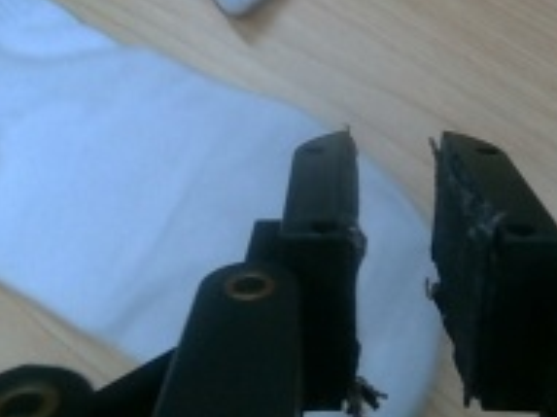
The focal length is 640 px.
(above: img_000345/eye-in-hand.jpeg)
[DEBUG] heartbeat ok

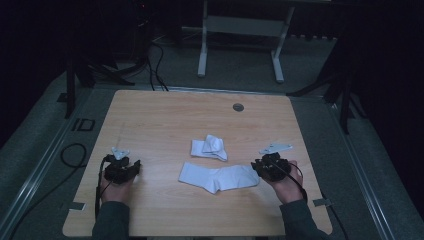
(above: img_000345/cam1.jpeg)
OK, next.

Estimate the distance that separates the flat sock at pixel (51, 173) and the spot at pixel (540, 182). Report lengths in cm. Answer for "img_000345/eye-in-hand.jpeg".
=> 14.6
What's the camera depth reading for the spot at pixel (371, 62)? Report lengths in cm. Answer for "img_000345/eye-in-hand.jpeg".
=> 20.2
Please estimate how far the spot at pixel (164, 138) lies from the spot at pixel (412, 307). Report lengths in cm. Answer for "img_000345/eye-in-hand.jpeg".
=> 8.8
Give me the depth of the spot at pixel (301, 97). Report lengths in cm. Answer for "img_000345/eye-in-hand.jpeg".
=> 19.9
